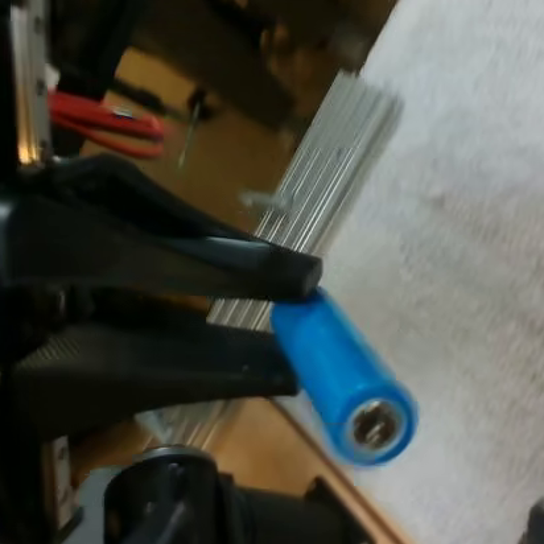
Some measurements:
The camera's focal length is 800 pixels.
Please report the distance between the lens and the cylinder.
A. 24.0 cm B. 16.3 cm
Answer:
B
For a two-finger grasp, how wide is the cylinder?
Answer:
1.8 cm
